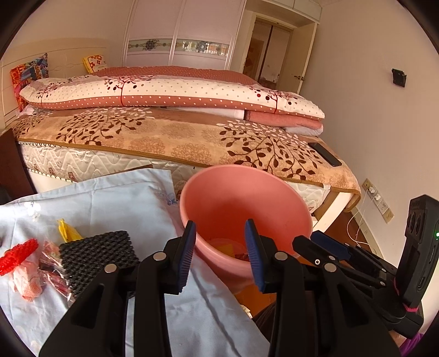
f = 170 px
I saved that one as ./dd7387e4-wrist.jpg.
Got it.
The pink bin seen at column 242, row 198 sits 38.4 centimetres from the camera.
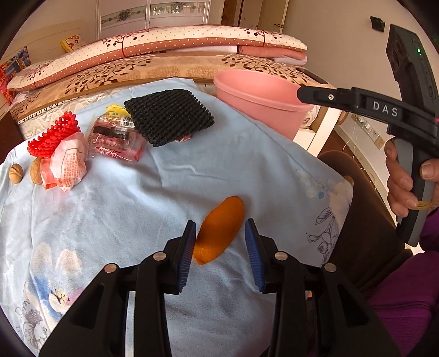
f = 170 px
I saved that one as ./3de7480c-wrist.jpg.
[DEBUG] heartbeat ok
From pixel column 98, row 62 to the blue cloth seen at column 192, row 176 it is 79.8 centimetres.
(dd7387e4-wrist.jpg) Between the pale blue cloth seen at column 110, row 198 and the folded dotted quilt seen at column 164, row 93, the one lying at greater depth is the folded dotted quilt.
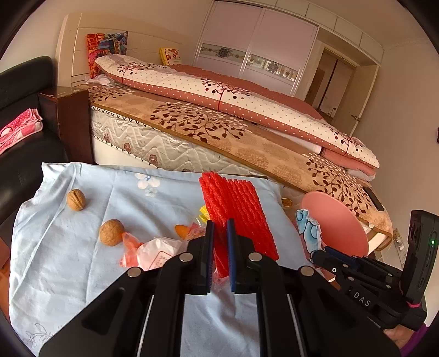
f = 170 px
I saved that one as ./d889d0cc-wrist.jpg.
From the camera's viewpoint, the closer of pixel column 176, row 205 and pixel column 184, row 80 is pixel column 176, row 205.
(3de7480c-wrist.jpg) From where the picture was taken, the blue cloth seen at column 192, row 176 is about 17.5 centimetres away.
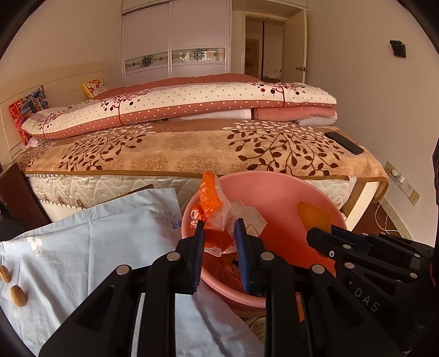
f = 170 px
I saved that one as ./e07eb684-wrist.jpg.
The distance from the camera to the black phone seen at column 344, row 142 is 45.6 centimetres.
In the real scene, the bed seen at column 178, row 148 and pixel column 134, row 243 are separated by 27.3 centimetres, point to point.
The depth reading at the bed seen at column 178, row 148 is 41.7 centimetres.
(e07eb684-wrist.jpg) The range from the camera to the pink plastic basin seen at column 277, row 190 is 29.6 centimetres.
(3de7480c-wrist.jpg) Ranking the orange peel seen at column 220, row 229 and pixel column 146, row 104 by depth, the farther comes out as pixel column 146, row 104.
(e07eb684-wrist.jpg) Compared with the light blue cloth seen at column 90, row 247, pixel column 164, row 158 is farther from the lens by 21.1 centimetres.
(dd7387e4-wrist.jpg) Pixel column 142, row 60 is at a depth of 195.2 centimetres.
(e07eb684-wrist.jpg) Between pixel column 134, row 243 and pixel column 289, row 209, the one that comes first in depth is pixel column 134, row 243.
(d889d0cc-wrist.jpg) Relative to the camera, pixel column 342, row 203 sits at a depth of 38.1 centimetres.
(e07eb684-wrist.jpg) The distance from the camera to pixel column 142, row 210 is 24.9 centimetres.
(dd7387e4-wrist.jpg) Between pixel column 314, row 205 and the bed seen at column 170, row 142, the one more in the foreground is the bed seen at column 170, row 142.
